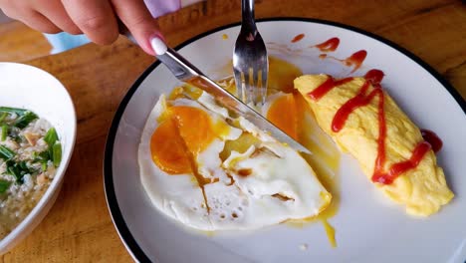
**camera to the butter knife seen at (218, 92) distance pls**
38.4 centimeters

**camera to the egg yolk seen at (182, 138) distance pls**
39.7 centimeters

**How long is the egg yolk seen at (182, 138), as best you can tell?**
4.5 centimeters

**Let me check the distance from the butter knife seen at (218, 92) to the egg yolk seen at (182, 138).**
3.9 centimeters

